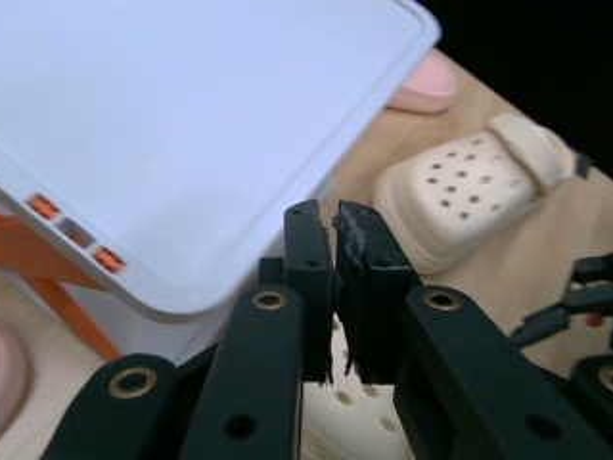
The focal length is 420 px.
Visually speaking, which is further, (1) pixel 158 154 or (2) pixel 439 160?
(2) pixel 439 160

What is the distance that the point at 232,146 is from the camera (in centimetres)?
16.5

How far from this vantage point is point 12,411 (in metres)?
0.233

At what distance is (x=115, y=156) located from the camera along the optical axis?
14.5cm

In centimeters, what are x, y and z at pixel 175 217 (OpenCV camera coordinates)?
(-4.5, -0.4, 14.2)

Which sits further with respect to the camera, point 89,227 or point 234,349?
point 89,227

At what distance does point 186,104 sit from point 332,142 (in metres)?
0.063

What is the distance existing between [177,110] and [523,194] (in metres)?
0.317

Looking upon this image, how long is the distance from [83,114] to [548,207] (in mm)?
503

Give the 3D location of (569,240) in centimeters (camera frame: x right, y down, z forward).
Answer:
(29.6, 1.2, 48.0)

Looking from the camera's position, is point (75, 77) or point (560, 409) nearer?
point (560, 409)

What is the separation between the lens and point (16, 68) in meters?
0.146

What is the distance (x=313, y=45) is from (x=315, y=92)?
0.034m

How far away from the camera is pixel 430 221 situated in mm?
342

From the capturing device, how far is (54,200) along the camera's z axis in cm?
12.7

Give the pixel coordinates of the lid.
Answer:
(171, 125)

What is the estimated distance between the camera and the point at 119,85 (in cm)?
15.9

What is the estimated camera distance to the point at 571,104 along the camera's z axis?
82.8cm
